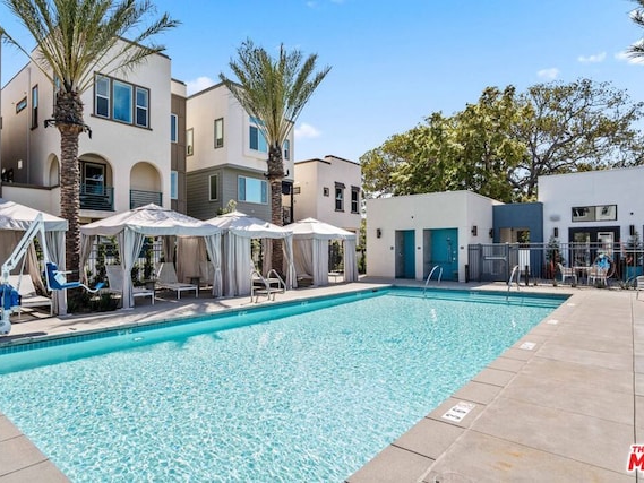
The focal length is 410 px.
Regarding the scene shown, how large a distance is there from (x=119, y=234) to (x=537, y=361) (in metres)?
10.4

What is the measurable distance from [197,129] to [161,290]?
32.0ft

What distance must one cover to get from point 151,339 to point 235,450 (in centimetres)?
542

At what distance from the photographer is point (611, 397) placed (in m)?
4.38

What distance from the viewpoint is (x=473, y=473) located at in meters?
2.94

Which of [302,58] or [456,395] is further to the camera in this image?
[302,58]

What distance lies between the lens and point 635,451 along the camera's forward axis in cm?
325

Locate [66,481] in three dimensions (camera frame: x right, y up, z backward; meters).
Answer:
(-1.90, -1.78, -3.04)

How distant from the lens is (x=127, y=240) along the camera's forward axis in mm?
11017

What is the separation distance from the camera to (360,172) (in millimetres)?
29270

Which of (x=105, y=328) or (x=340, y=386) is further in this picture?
(x=105, y=328)

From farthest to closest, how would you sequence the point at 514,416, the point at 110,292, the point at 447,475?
the point at 110,292, the point at 514,416, the point at 447,475

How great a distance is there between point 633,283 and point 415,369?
13500 millimetres

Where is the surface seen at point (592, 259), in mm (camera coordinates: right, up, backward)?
(11681, -782, -17834)

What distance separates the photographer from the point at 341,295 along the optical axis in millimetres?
14771

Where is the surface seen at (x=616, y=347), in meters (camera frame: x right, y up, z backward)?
(4.62, -1.67, -6.49)

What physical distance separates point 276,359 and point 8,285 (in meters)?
5.36

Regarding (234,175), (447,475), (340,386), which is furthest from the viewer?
(234,175)

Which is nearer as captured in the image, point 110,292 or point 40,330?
point 40,330

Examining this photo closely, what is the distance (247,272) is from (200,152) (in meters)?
9.56

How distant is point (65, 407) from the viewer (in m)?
5.32

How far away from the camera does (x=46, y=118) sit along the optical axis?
632 inches

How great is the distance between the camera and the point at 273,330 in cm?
992
